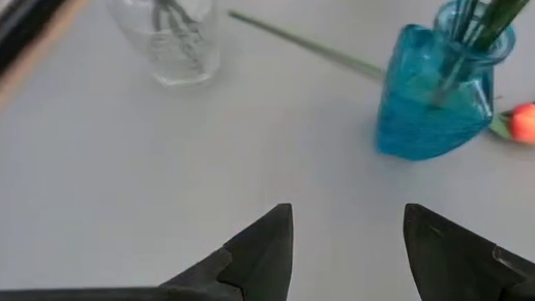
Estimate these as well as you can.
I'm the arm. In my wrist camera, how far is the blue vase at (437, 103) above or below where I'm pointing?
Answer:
Up by 0.019 m
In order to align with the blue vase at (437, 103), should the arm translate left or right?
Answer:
Right
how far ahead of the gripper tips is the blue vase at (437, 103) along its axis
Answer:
0.108 m
